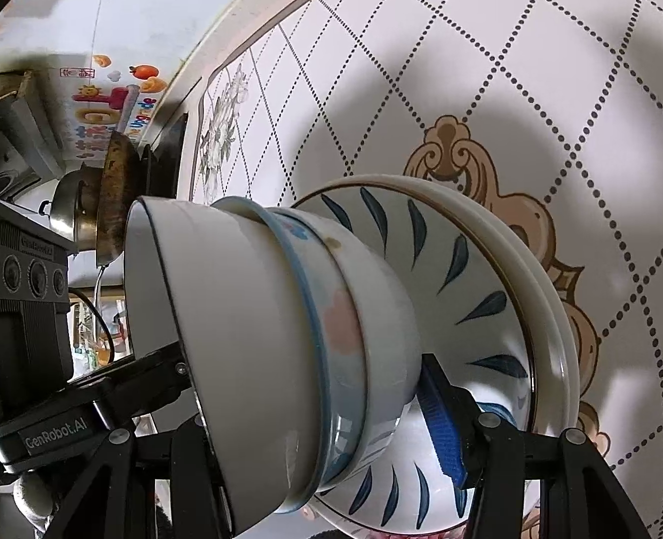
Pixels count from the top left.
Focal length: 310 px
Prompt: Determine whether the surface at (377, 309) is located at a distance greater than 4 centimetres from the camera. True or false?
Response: True

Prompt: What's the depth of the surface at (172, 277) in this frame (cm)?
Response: 6.8 centimetres

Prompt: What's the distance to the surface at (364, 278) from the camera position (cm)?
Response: 10.3 centimetres

